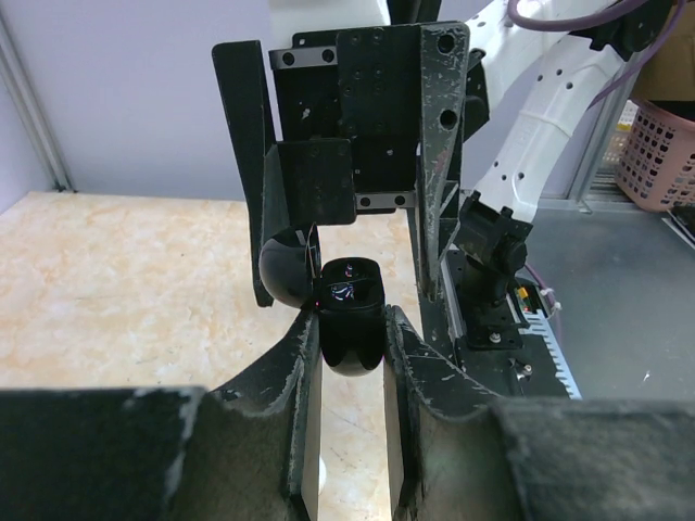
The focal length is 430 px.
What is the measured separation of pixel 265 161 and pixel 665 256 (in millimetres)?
750

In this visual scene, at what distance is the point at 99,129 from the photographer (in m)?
0.784

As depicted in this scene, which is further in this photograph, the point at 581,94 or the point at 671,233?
the point at 671,233

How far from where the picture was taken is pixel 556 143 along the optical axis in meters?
0.454

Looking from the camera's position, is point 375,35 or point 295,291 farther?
point 375,35

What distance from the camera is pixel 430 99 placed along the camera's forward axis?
183mm

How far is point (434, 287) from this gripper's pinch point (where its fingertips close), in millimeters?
40

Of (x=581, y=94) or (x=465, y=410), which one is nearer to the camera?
(x=465, y=410)

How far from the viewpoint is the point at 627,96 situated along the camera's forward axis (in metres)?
0.719

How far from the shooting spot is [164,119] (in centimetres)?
77.0

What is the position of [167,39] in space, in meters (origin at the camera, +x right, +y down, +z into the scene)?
(-0.304, -0.364, 0.689)

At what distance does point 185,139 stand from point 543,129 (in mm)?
627

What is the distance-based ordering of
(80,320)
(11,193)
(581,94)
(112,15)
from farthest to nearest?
(11,193) → (112,15) → (80,320) → (581,94)

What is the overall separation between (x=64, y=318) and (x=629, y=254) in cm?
84.5

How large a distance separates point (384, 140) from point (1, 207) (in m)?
0.805

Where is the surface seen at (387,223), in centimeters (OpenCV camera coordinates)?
(6.0, -6.7, 74.8)

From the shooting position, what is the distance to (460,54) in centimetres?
18.2

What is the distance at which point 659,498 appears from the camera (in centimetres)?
3.0

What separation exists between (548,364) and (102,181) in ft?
2.840

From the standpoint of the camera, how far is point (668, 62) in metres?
0.660

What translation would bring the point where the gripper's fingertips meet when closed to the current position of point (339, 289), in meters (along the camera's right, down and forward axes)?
(-0.005, -0.011, -0.023)

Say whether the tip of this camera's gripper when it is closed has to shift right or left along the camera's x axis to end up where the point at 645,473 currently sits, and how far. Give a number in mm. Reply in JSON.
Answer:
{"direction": "right", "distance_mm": 21}

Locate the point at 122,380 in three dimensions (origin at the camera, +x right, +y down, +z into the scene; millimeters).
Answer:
(-258, 133, 470)

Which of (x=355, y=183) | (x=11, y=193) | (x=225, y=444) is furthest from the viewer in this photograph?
(x=11, y=193)

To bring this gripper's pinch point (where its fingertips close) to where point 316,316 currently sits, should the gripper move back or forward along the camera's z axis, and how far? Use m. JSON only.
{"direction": "back", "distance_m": 0.019}

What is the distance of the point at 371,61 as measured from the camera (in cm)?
19.2

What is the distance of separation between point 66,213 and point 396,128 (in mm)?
737
